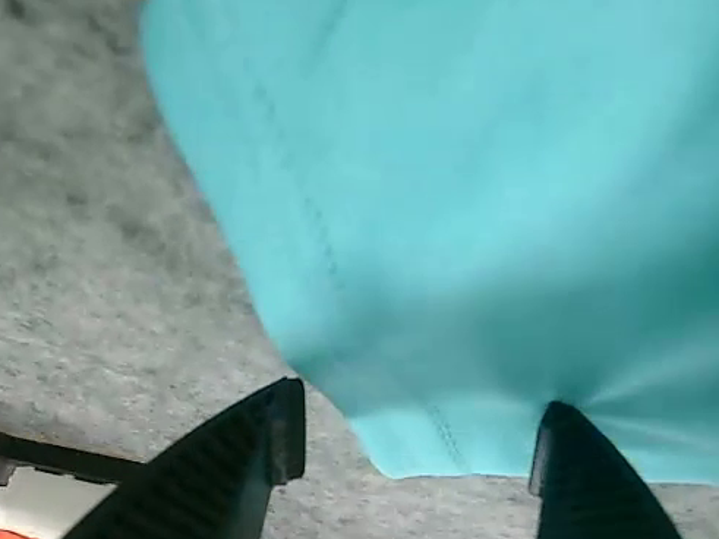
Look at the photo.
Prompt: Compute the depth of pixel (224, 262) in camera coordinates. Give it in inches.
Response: Close to 3.8 inches.

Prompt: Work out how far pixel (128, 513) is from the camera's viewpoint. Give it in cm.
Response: It's about 8.9 centimeters away.

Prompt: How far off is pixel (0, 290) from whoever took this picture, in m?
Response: Close to 0.123 meters.

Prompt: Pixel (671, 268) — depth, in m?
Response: It's about 0.079 meters away.

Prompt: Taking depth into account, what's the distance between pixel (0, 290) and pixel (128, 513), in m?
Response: The distance is about 0.057 meters.

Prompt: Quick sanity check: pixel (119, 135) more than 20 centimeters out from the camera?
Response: no

